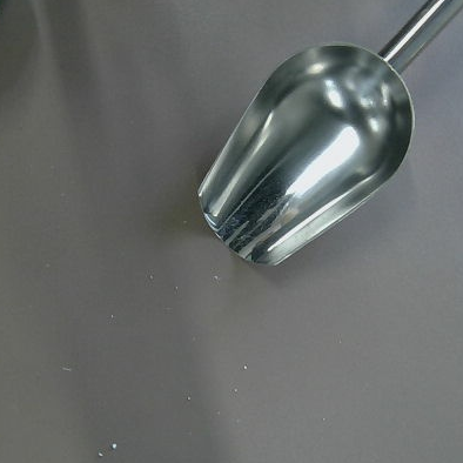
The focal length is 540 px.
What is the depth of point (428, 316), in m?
0.357
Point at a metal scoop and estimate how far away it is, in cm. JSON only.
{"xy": [322, 136], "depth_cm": 33.7}
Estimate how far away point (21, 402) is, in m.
0.369
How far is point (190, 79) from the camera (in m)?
0.371
